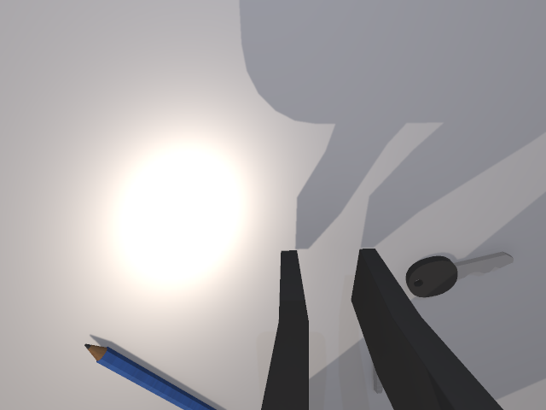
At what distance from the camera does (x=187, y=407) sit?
0.515ft

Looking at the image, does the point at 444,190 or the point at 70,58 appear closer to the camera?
the point at 70,58

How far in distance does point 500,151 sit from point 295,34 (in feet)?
0.256

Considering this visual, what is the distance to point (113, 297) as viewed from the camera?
0.411ft

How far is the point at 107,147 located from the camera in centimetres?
9.3

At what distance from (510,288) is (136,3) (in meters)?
0.175

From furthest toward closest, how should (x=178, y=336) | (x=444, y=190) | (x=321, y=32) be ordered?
(x=178, y=336)
(x=444, y=190)
(x=321, y=32)

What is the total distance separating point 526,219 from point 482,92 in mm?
57

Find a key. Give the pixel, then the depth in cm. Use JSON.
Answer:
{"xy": [448, 272], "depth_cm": 12.0}

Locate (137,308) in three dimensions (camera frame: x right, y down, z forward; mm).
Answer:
(-60, 46, 129)

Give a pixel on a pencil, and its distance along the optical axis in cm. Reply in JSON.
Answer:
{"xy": [145, 378], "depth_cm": 14.5}

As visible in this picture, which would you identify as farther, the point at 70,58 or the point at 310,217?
the point at 310,217

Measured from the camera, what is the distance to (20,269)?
0.382ft

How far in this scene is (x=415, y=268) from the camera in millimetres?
118

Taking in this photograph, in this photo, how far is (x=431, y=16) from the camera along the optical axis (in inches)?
3.08

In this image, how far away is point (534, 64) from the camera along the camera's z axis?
0.278 feet

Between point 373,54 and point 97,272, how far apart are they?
0.417ft

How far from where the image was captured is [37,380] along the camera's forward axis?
153mm

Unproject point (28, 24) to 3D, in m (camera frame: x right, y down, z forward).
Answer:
(-0.064, -0.048, 0.077)
